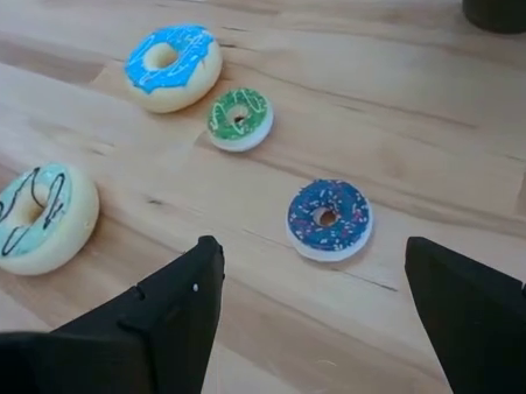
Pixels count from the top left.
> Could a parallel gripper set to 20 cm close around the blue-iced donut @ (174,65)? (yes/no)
Yes.
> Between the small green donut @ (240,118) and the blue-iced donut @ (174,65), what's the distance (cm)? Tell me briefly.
Around 7.8 cm.
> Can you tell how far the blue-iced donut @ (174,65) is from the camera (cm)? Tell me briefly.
It's roughly 29.6 cm from the lens.
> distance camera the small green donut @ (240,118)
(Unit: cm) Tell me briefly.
The depth is 26.7 cm.
